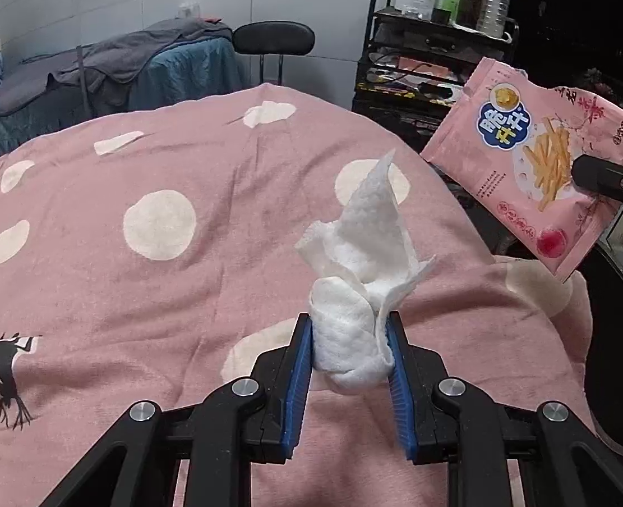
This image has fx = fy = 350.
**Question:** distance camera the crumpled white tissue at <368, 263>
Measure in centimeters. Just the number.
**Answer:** 12.3

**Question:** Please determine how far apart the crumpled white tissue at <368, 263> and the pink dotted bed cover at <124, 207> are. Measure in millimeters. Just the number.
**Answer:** 257

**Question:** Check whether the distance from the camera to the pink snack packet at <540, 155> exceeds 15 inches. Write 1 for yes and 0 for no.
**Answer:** 0

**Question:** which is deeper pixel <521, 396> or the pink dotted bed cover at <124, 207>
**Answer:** pink dotted bed cover at <124, 207>

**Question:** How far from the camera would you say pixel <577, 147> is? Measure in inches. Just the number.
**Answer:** 5.4

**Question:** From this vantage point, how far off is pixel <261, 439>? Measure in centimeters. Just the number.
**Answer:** 6.8

